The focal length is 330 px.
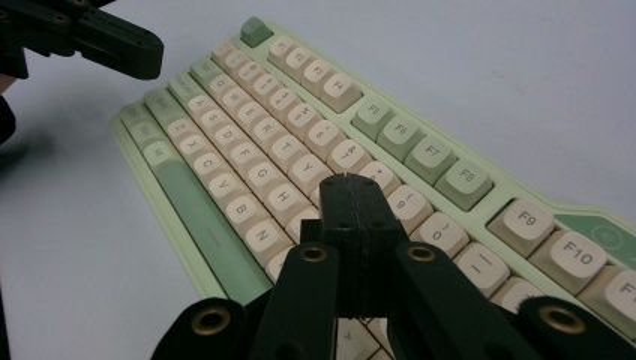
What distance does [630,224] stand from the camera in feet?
0.416

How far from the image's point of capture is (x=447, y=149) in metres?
0.147

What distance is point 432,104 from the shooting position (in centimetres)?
21.7

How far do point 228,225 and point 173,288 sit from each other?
0.050 metres

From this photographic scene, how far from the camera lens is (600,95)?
20.0cm

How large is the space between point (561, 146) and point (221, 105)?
0.204 metres

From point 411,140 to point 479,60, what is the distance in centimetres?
12.4

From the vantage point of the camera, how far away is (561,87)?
208 millimetres

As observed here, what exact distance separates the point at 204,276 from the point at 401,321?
109 mm

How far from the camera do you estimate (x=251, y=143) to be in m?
0.183

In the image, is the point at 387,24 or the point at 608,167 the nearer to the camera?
the point at 608,167

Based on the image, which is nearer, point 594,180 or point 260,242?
point 260,242

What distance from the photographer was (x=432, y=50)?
247 mm

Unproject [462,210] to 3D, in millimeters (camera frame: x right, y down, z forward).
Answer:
(64, 14, 142)

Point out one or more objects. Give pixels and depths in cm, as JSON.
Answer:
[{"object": "keyboard", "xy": [255, 150], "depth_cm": 17.8}]

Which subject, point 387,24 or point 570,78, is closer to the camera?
point 570,78

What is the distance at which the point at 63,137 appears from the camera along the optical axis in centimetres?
25.6

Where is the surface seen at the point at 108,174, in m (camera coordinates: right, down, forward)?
(-0.146, -0.003, 0.226)
